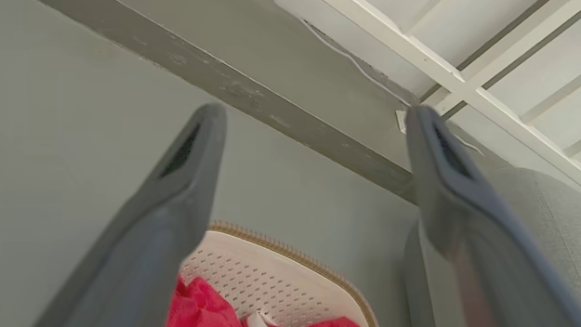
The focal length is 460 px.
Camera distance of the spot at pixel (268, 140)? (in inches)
That's 33.6 in.
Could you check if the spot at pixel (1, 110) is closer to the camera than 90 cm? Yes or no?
yes
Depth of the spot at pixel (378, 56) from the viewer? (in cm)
The camera is 115.4 cm from the spot at pixel (378, 56).
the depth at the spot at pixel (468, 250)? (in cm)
7.7 cm from the camera.
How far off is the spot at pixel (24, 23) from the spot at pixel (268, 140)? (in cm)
That's roughly 44.0 cm.
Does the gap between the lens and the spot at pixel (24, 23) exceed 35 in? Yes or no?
no
